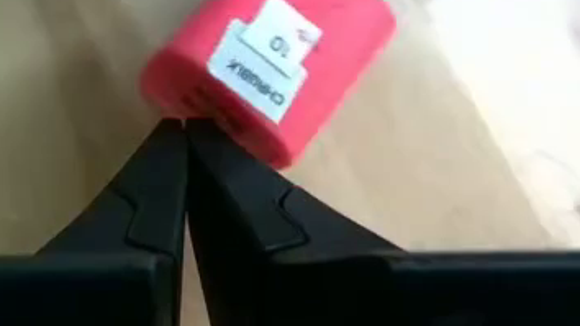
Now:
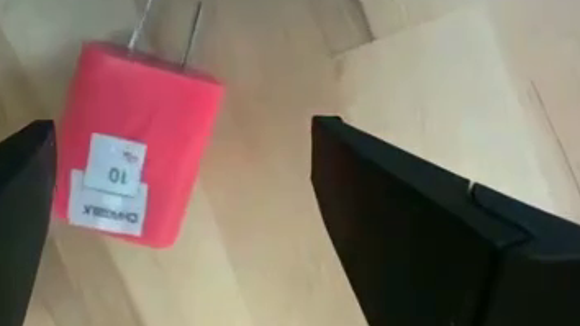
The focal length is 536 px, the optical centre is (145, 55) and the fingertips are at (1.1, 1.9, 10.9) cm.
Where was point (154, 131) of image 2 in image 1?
[333, 24]
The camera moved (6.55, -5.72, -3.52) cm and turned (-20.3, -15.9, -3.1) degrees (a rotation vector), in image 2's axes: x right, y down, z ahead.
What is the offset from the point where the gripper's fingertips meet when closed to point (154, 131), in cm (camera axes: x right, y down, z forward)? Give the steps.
Same point in image 1: (333, 24)
Lens distortion: small
With the camera's turn undone = (333, 24) rotated by (20.3, 15.9, 3.1) degrees = (562, -185)
Parallax in x = 562 - 154 = 408 px
Pixels from centre = 562 - 145 = 417 px
Depth = (focal length * move right - pixels from centre * move ahead) / parallax = (536 * 6.55 - 417 * (-3.52)) / 408 = (3510.8 - (-1467.84)) / 408 = 4978.64 / 408 = 12.2 cm
Right of the camera = (x - centre x) * depth / focal length = (154 - 145) * 12.2 / 536 = 0.2 cm
Down from the camera = (y - centre y) * depth / focal length = (131 - 55) * 12.2 / 536 = 1.7 cm
From the fingertips = (right, down, depth) - fingertips = (0.2, 1.7, 12.2) - (1.1, 1.9, 10.9) = (-0.9, -0.2, 1.3) cm
Would closing now pinch that exact spot? maybe
